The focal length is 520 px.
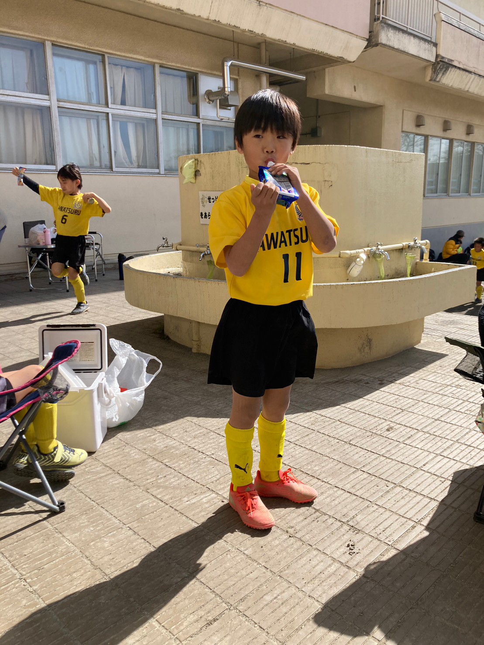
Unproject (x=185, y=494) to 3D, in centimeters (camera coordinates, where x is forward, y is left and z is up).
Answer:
(288, 31, -95)

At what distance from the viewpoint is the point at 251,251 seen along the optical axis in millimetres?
2129

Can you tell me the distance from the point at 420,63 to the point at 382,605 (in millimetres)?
15152

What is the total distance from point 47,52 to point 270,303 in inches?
391

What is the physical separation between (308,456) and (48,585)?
1690mm

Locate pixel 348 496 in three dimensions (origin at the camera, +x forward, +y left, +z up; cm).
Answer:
(284, -58, -95)

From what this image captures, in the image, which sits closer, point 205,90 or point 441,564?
point 441,564

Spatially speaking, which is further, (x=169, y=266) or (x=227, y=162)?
(x=169, y=266)

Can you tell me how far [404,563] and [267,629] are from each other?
73 cm

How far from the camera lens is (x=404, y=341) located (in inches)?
219

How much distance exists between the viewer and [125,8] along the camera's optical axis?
10289mm

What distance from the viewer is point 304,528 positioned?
2.56 meters

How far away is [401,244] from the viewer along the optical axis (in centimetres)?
543

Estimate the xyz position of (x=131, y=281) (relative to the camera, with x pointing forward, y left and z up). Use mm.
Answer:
(5703, 1214, 444)

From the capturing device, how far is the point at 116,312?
7.48 metres

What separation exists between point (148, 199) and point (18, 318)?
5.80m

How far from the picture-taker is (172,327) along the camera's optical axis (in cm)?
598

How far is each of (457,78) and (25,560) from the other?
17.1 m

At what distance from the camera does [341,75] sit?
44.8 ft

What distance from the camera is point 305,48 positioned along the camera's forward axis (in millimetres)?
11258

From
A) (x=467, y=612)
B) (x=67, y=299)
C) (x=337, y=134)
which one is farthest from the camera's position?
(x=337, y=134)

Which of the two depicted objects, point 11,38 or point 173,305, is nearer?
point 173,305

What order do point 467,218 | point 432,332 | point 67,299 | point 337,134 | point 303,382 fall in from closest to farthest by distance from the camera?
point 303,382 < point 432,332 < point 67,299 < point 337,134 < point 467,218
